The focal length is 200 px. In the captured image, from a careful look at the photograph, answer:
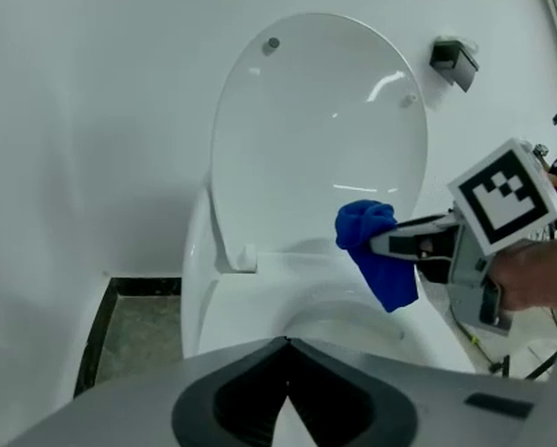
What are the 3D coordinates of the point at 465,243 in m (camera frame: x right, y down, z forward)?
(0.149, 0.013, 0.124)

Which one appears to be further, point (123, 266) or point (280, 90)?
point (123, 266)

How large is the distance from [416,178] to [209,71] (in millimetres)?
507

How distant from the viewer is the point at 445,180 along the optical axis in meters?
0.775

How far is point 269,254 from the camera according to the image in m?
0.307

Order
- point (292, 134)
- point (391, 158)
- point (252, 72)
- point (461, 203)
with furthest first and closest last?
point (391, 158)
point (292, 134)
point (252, 72)
point (461, 203)

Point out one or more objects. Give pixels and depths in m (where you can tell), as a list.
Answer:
- dark fitting [456, 60]
- seat [260, 288]: 0.252 m
- cloth [389, 280]: 0.216 m

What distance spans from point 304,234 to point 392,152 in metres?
0.207

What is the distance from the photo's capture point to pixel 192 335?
0.187 metres

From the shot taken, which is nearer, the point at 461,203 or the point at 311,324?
the point at 461,203

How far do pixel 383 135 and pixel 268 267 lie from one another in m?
0.283

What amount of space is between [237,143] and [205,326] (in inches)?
8.65

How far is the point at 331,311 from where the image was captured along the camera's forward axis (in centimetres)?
31.9

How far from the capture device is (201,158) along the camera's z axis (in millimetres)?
506

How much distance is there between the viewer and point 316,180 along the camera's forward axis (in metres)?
0.303

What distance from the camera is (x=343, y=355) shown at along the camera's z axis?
77mm

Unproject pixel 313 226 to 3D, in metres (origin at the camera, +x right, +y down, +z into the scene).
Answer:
(0.057, 0.004, 0.320)

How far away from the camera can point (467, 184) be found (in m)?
0.118
